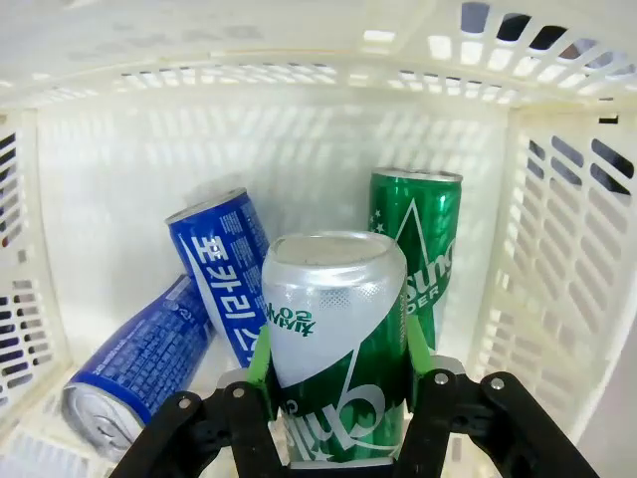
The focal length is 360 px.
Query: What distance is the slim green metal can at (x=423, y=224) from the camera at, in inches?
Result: Somewhere near 7.2 in.
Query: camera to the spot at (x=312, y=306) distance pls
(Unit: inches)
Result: Approximately 4.1 in.
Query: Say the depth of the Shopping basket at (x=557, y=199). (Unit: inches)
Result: Roughly 6.4 in.
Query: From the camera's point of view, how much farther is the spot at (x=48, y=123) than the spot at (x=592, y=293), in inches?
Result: Something like 3.2 in.
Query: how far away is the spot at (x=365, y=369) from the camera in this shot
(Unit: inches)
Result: It's roughly 4.3 in from the lens.
